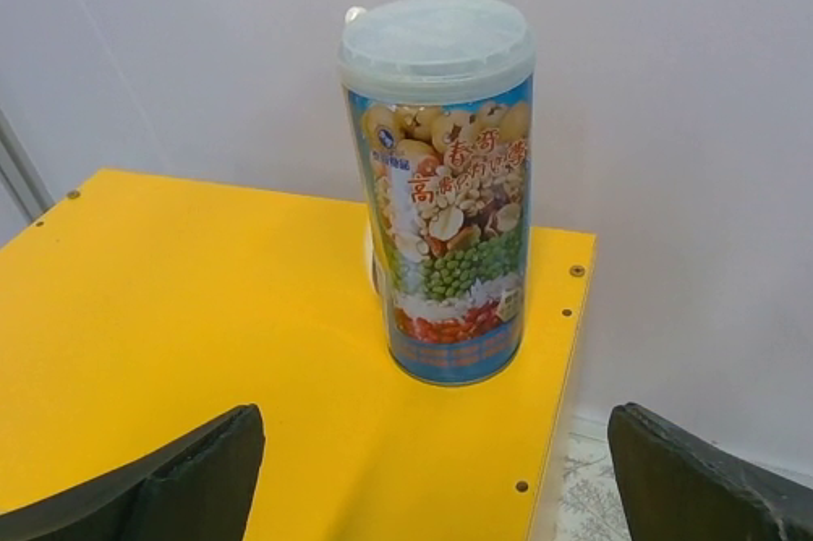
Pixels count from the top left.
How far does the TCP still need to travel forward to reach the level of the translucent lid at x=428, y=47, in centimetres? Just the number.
11.3
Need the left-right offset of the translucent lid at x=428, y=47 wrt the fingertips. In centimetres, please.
0.3 to the left
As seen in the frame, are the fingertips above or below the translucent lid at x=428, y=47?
below
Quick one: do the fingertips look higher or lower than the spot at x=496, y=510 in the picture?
higher
